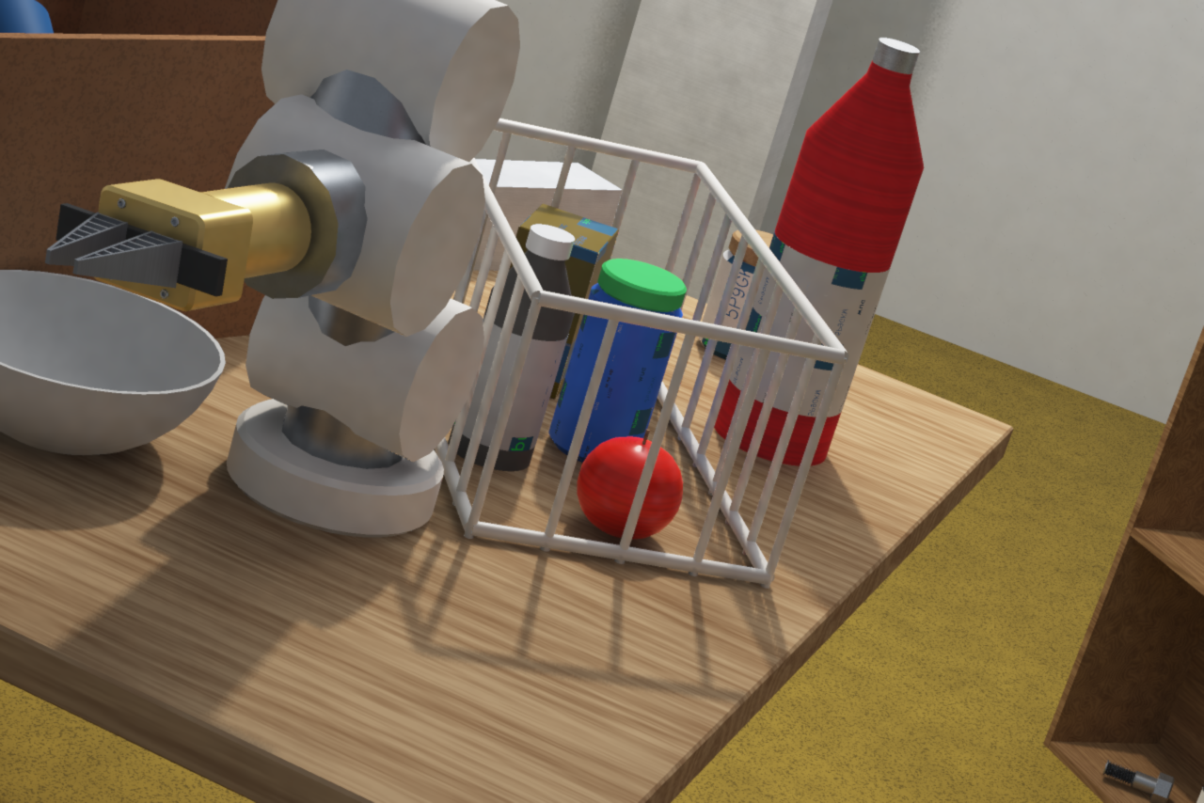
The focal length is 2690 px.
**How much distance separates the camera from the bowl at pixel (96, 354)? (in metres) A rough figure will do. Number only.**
1.7

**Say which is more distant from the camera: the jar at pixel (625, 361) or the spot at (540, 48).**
spot at (540, 48)

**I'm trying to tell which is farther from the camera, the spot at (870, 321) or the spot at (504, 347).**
spot at (870, 321)

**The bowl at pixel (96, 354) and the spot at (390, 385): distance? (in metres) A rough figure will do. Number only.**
0.2

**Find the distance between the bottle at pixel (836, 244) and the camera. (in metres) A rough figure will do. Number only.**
1.9

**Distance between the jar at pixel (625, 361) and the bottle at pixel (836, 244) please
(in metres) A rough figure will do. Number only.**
0.2

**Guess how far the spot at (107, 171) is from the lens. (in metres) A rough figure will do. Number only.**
1.7

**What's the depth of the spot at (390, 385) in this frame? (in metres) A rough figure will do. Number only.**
1.6

